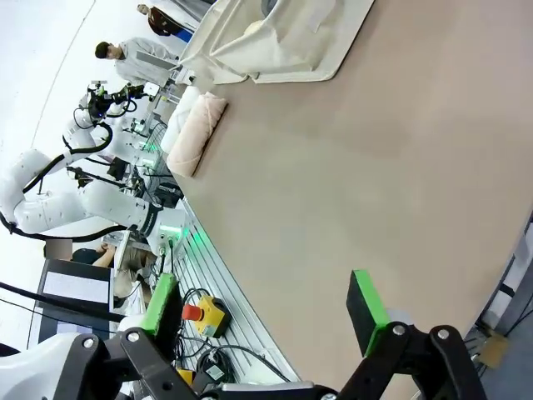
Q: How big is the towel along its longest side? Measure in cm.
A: about 22 centimetres
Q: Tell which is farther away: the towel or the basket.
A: the towel
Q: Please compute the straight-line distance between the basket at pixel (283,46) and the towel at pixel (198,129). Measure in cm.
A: about 39 centimetres
